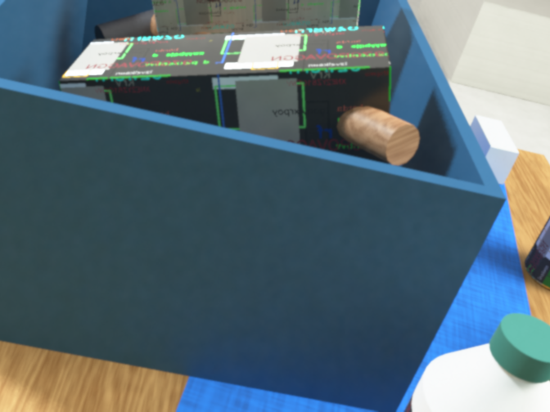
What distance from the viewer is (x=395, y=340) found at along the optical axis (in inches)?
17.05

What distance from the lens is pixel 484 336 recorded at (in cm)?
56.0

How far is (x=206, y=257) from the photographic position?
1.309 ft

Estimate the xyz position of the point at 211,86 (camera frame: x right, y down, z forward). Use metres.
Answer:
(-0.038, -0.072, 0.432)

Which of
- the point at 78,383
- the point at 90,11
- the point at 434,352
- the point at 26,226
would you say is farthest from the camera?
the point at 90,11

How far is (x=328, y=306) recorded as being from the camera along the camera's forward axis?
418mm

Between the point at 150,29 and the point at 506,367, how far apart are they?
0.444 metres

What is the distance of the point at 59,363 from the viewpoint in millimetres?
432

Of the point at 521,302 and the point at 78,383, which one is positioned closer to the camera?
the point at 78,383

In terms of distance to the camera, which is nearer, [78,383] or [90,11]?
[78,383]

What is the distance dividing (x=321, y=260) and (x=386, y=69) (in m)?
0.117

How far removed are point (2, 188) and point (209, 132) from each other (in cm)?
11.4

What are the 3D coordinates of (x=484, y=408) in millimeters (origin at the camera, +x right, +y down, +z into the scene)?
(91, 89, 322)

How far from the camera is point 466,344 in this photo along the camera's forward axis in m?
0.547

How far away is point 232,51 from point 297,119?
0.064m

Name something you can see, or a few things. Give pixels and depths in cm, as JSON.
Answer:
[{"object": "box", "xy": [495, 145], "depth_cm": 76.3}]

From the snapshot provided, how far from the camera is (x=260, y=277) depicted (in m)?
0.407

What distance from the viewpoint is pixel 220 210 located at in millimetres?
382
